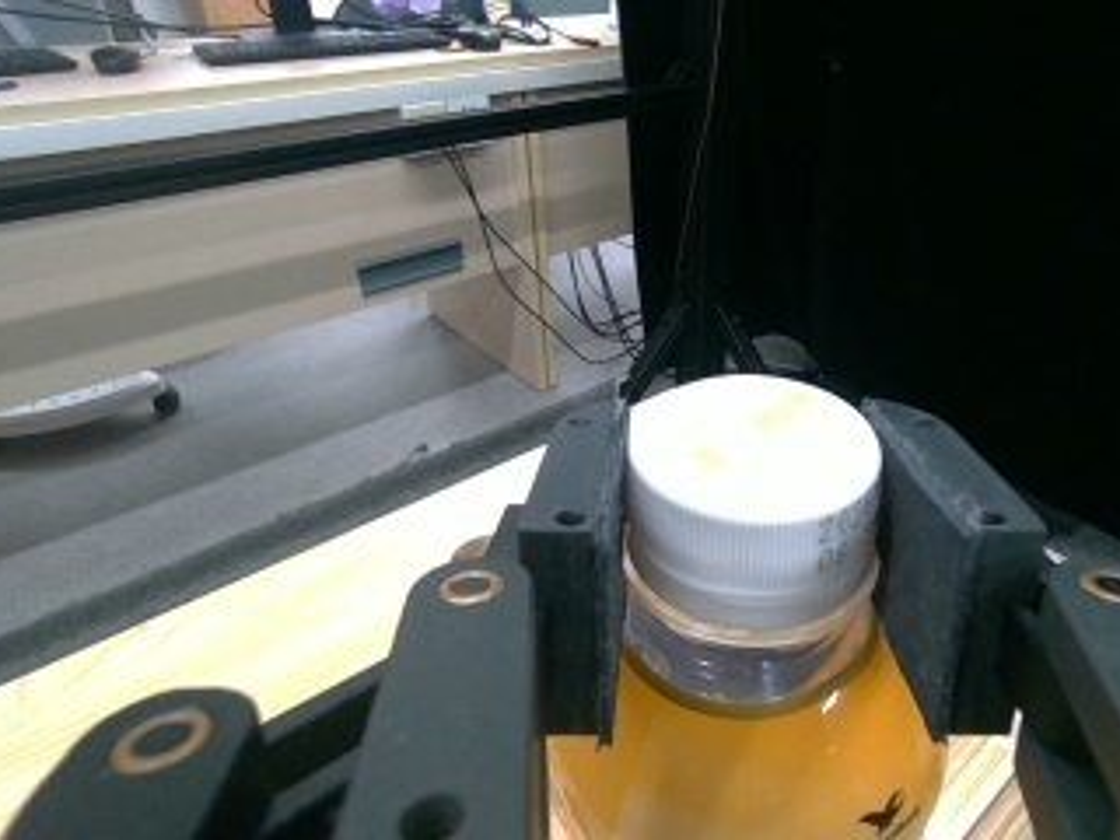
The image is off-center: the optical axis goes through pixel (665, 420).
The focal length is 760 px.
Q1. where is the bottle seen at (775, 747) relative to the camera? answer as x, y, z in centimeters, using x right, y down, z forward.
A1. 1.2, 3.7, 8.5

